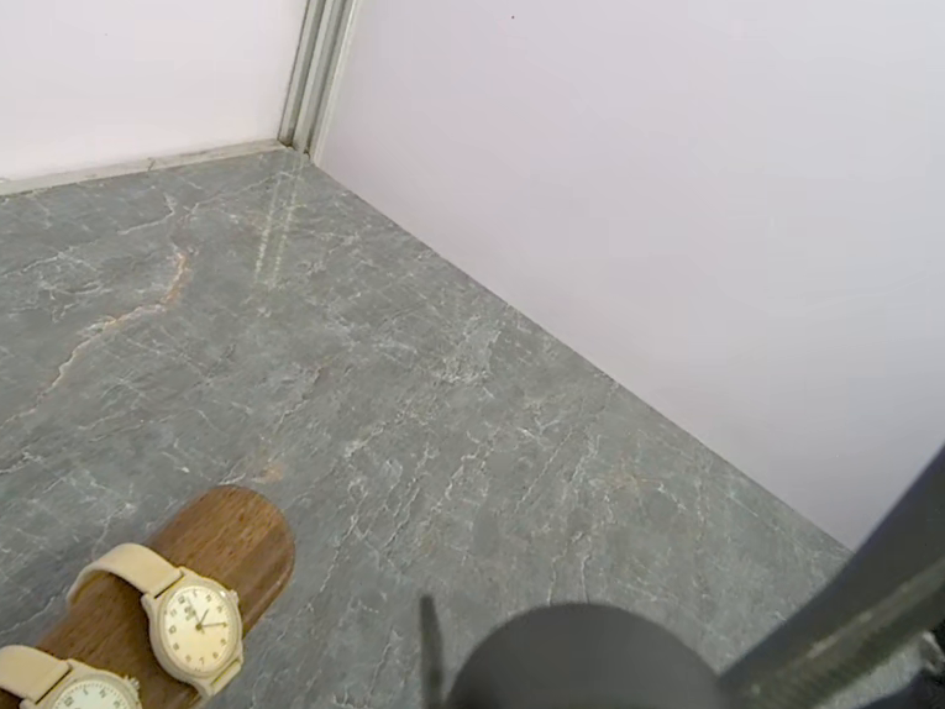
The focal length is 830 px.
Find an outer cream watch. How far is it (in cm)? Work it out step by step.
Pixel: (193, 612)
Opposite edges: (101, 557), (242, 663)
Apparent size = sqrt((242 - 101)^2 + (663 - 557)^2) = 176 px
Real size: about 5.9 cm
Depth = focal length * real size / apparent size = 830 * 5.9 / 176 = 27.8 cm
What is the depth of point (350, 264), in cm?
68.3
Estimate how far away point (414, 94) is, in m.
0.80
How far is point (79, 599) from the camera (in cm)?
27.8
